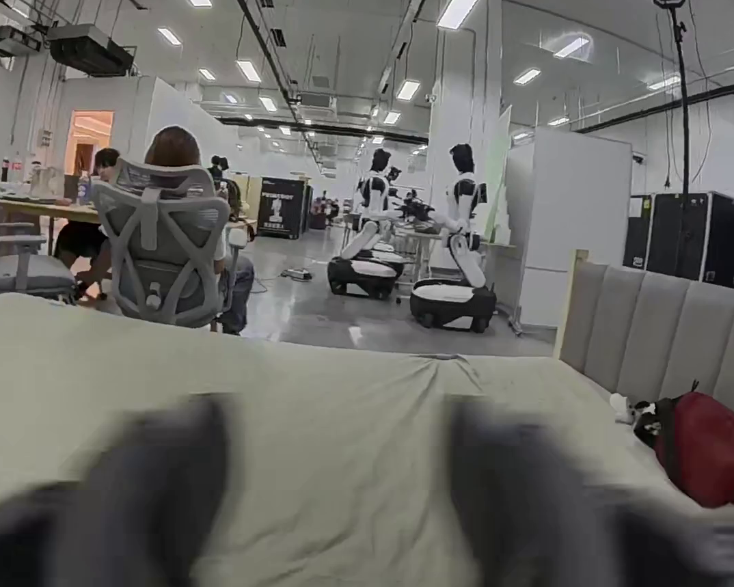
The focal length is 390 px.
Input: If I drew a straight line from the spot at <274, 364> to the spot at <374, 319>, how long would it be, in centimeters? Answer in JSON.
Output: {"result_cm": 225.9}
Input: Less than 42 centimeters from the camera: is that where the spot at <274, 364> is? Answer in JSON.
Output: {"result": false}
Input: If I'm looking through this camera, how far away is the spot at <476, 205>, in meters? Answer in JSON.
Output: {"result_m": 3.004}
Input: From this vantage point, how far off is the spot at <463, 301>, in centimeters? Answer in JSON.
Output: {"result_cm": 301.4}
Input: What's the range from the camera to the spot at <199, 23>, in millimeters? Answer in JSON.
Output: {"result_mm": 5785}
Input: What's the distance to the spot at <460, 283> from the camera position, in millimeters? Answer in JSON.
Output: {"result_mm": 3274}
